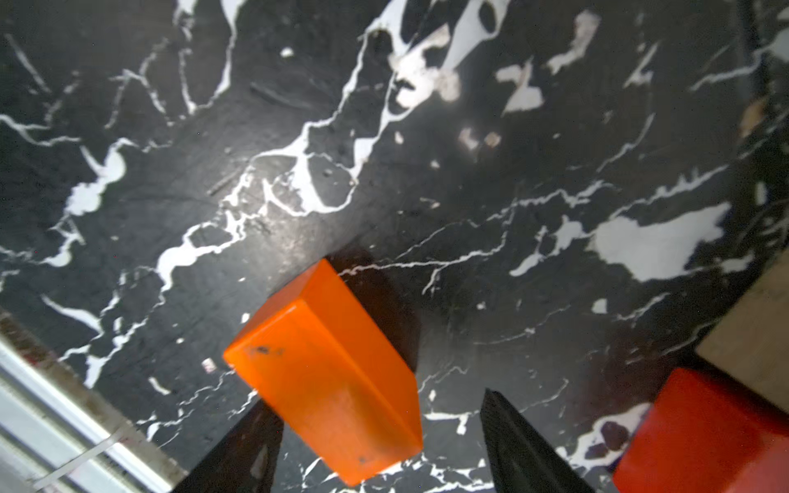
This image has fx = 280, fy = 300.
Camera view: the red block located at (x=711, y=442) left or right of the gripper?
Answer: Right.
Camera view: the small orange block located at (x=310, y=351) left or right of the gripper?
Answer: Left.
